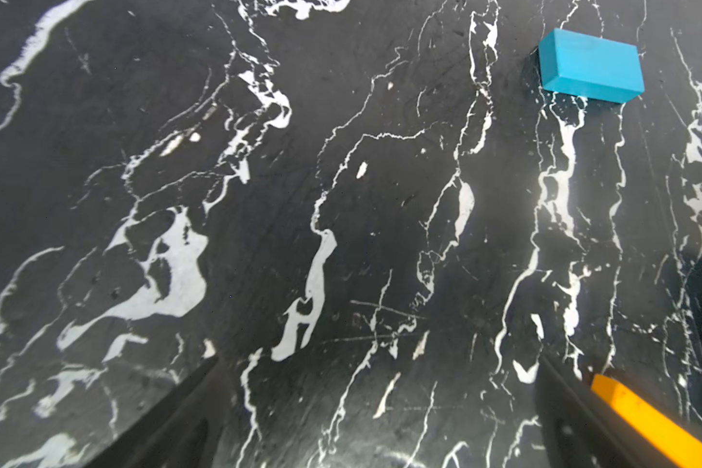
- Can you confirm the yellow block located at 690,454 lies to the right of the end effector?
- yep
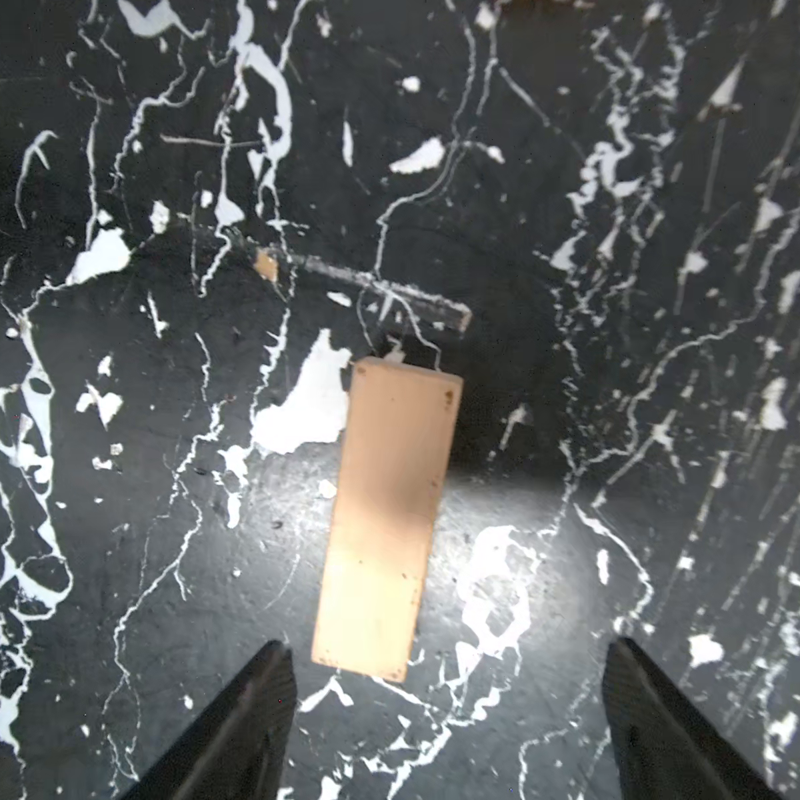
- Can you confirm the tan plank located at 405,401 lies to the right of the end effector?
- nope
